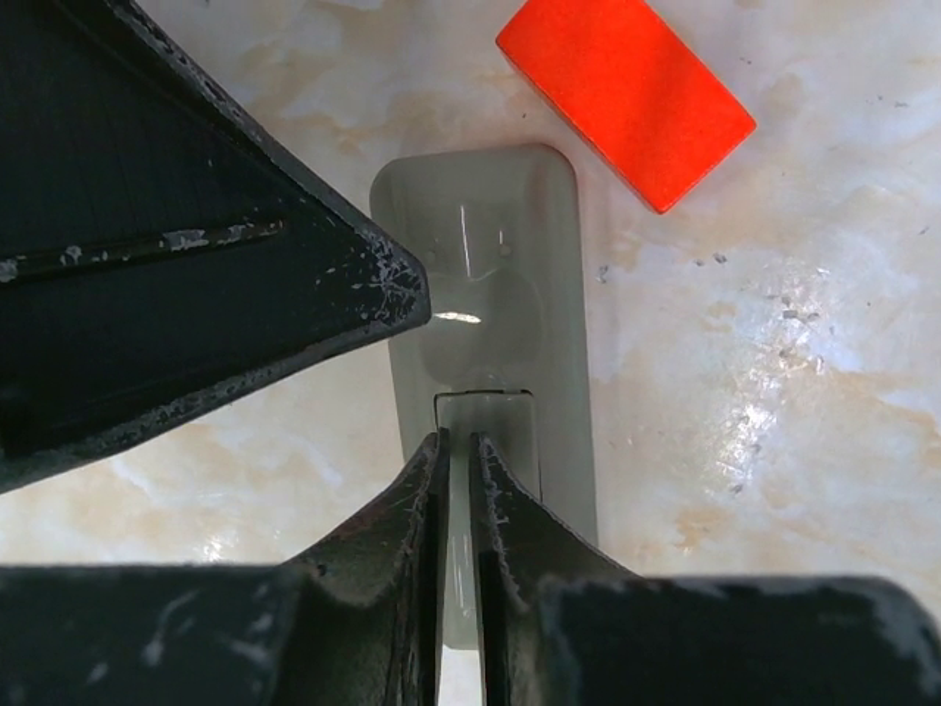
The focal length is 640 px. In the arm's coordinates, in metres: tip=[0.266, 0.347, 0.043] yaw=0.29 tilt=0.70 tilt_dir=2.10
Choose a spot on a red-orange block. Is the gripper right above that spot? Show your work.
Red-orange block: pixel (599, 52)
Going straight down, the gripper lands at: (480, 412)
Gap right in the image ≈ 0.028 m
Gap up in the image ≈ 0.084 m
Image right, in the arm's axes = (cos(yaw), sin(yaw)) = (cos(0.29), sin(0.29)) = (0.958, 0.286)
Image up, in the arm's axes = (-sin(yaw), cos(yaw)) = (-0.286, 0.958)
Move = gap right × image right + gap up × image up = 0.028 × (0.958, 0.286) + 0.084 × (-0.286, 0.958) = (0.003, 0.088) m
New position = tip + move = (0.266, 0.347) + (0.003, 0.088) = (0.269, 0.435) m
Distance to move = √(0.003² + 0.088²) = 0.088 m
Lined up (within 0.02 m)? 0.088 ≥ 0.02, so no
